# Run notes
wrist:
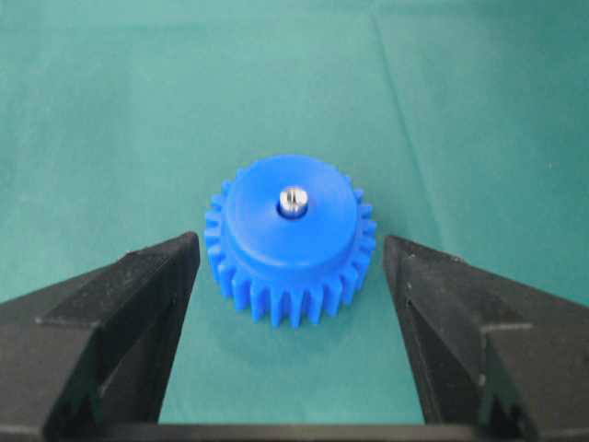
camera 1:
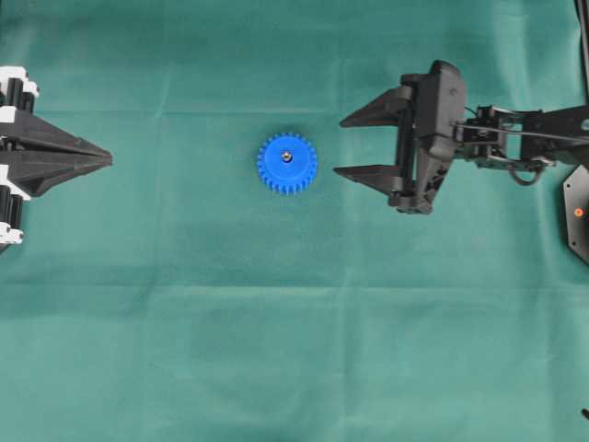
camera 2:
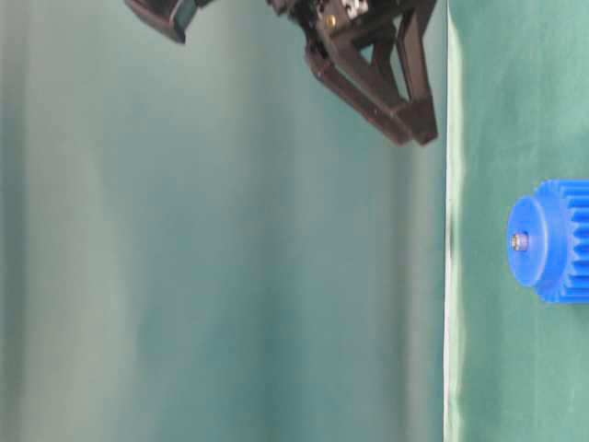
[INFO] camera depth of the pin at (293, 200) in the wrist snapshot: 25.8 centimetres
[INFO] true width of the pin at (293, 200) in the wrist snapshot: 1.2 centimetres
